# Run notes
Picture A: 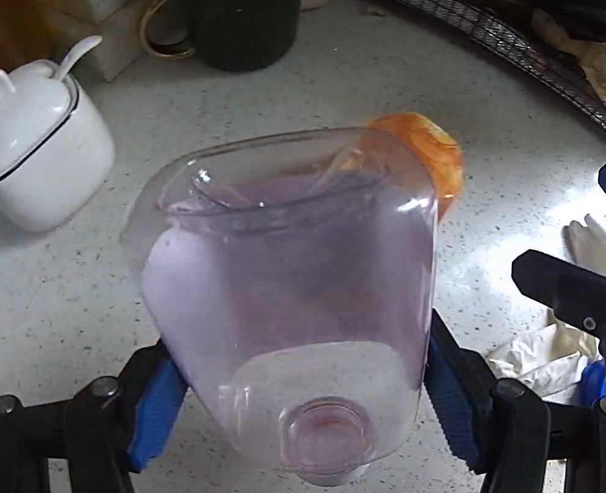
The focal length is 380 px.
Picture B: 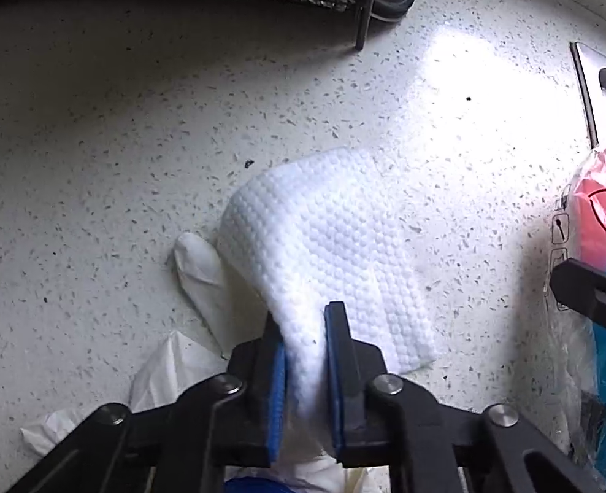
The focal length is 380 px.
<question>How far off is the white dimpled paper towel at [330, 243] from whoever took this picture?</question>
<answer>118 mm</answer>
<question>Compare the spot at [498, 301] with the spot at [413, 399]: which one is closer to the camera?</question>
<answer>the spot at [413, 399]</answer>
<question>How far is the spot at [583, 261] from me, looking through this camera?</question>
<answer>113 mm</answer>
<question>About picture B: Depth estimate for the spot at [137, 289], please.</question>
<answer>125 mm</answer>
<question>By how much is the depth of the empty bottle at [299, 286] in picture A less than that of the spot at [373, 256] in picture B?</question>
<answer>51 mm</answer>
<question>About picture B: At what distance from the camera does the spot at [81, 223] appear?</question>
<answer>128 mm</answer>
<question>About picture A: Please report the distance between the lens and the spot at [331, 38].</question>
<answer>260 mm</answer>
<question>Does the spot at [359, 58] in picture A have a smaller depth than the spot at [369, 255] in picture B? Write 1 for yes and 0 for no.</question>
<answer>0</answer>
